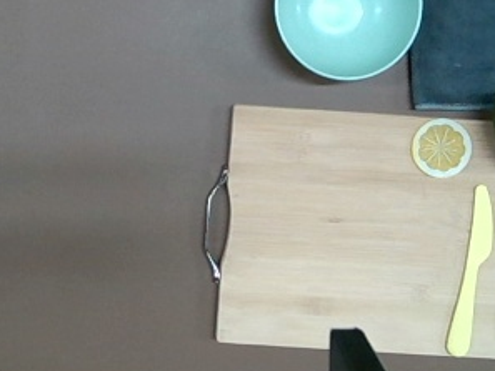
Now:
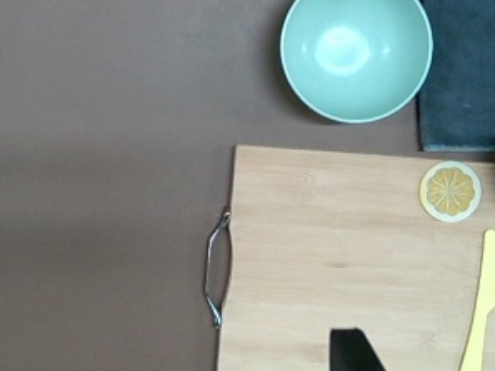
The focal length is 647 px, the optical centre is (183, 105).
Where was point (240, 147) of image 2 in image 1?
[238, 106]
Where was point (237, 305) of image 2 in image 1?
[236, 259]
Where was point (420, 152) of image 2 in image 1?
[412, 110]
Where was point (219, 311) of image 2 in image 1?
[218, 266]
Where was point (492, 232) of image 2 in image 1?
[482, 187]
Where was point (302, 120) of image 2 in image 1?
[297, 80]
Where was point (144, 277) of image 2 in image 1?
[145, 233]
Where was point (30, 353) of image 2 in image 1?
[37, 308]
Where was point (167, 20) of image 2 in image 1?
out of view
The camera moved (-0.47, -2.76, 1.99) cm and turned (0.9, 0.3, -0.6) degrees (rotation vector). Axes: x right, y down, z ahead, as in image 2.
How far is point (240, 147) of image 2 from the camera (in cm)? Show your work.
In image 1: (238, 106)
Lens distortion: small
Corrected for the turn = (238, 106) rotated by (-0.9, -0.3, 0.6) degrees = (235, 117)
Parallax in y = 117 - 147 = -30 px
Pixels from centre = 117 - 105 = 12 px
Depth = (focal length · move down - pixels from centre · move ahead) / parallax = (647 · (-2.76) - 12 · 1.99) / (-30) = (-1785.72 - 23.88) / (-30) = -1809.6 / (-30) = 60.3 cm
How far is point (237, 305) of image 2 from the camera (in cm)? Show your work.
In image 1: (236, 259)
Lens distortion: small
Corrected for the turn = (236, 259) rotated by (-0.9, -0.3, 0.6) degrees = (231, 270)
Parallax in y = 270 - 305 = -35 px
Pixels from centre = 270 - 105 = 165 px
Depth = (focal length · move down - pixels from centre · move ahead) / parallax = (647 · (-2.76) - 165 · 1.99) / (-35) = (-1785.72 - 328.35) / (-35) = -2114.07 / (-35) = 60.4 cm
